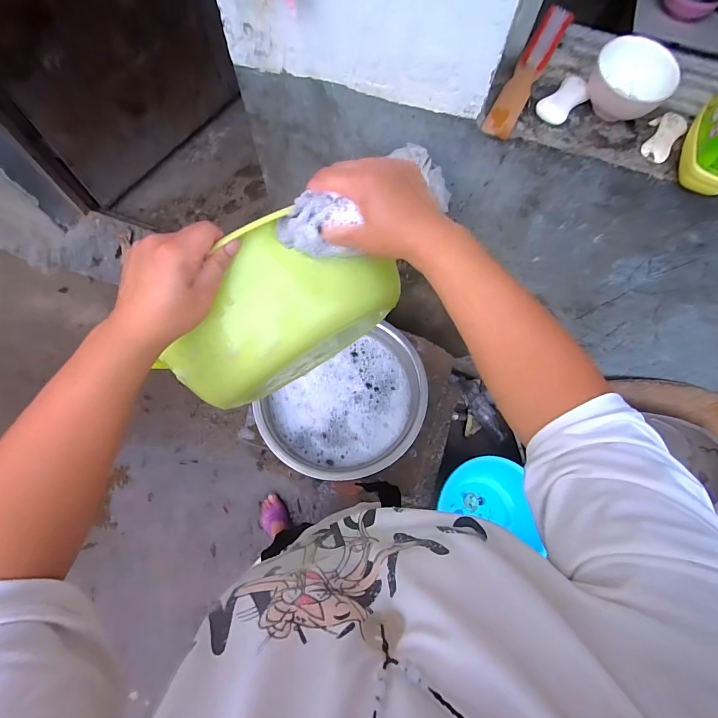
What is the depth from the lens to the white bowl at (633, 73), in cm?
54.7
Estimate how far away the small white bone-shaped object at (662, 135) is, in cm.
54.8
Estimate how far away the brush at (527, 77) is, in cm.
55.1
